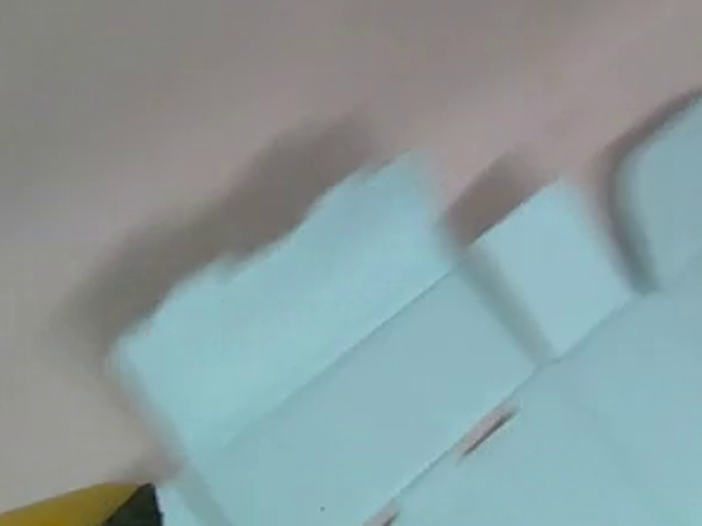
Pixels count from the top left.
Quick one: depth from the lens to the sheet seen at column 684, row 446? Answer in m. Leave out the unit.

0.279

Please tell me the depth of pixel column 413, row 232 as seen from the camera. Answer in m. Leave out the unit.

0.280

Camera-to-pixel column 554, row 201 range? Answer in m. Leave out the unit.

0.292

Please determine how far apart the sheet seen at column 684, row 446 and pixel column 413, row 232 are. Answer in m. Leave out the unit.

0.106

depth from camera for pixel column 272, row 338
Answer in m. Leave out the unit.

0.266

